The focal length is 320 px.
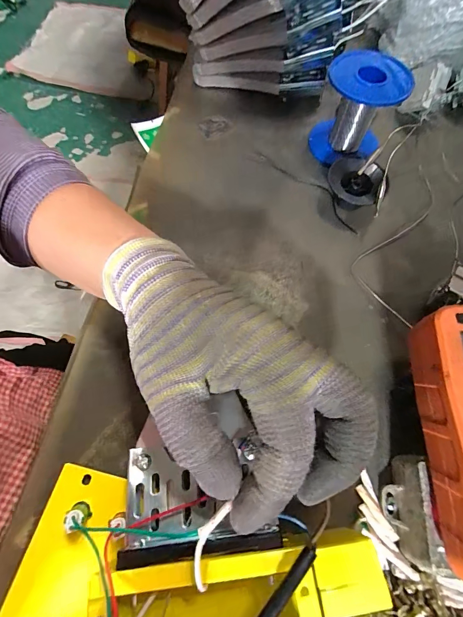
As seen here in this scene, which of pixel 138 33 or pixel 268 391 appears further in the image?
pixel 138 33

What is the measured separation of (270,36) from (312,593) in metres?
0.390

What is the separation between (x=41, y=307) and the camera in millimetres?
1072

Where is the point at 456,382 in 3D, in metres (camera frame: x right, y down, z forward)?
(0.108, 0.036, 0.152)

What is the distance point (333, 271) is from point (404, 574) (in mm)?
190

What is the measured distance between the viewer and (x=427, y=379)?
165mm

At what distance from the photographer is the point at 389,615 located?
16.3 centimetres

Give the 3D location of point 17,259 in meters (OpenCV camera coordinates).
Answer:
(-0.165, -0.038, 0.243)

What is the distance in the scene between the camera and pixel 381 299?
0.244 meters

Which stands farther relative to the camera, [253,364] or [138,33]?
[138,33]

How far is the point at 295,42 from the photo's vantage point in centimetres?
27.5

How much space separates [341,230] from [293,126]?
126 mm

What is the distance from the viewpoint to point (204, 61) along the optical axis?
0.310m

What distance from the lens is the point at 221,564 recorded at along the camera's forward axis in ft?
0.461

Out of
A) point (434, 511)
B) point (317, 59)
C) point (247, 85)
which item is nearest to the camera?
point (434, 511)

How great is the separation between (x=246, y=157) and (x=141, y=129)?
102 mm

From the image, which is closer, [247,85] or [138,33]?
[247,85]

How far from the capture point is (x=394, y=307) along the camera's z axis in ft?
0.797

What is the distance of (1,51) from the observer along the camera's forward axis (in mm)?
1582

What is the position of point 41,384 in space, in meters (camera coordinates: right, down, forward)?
(-0.136, 0.054, 0.226)

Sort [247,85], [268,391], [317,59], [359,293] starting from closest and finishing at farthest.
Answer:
[268,391], [359,293], [317,59], [247,85]

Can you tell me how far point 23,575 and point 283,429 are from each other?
0.159m

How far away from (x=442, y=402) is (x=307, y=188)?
20.4cm
